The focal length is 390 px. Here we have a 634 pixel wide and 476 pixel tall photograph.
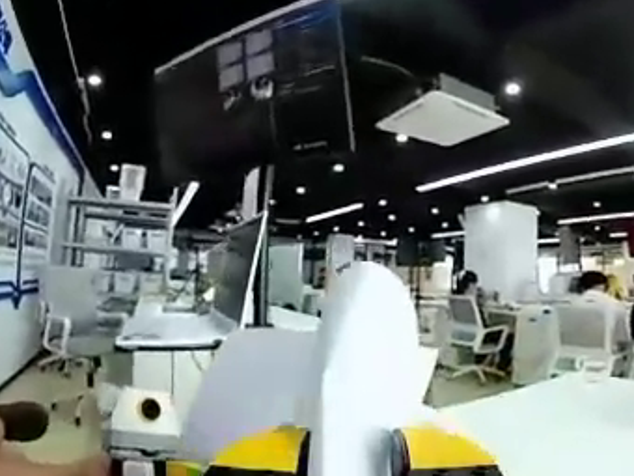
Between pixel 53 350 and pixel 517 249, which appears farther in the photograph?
pixel 517 249

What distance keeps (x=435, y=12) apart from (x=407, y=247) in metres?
3.14

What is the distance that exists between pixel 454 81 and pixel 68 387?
3.99m

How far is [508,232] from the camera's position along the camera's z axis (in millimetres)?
5136

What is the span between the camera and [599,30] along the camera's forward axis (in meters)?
2.03

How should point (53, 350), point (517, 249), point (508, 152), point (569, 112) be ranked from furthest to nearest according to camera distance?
point (517, 249) > point (508, 152) > point (569, 112) > point (53, 350)

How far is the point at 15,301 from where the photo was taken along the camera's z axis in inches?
102.43

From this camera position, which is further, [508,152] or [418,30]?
[508,152]

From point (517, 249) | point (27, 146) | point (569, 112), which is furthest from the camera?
point (517, 249)

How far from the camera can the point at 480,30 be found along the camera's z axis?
8.028 ft

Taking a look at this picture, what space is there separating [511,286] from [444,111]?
10.023 feet

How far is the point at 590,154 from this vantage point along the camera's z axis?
385.4cm

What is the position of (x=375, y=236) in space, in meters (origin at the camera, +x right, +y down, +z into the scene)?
(0.763, -0.025, 5.091)

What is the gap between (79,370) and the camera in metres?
3.02

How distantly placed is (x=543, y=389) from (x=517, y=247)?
16.114 ft

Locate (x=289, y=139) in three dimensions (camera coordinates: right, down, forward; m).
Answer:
(-0.057, -0.201, 0.783)

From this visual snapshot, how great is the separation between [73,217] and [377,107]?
4244mm

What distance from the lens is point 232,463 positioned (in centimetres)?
8.5

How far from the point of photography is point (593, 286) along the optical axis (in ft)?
7.20

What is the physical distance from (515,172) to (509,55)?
7.831 feet

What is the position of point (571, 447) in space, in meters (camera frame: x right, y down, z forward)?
(0.394, 0.329, 0.458)

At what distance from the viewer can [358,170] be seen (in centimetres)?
505.6
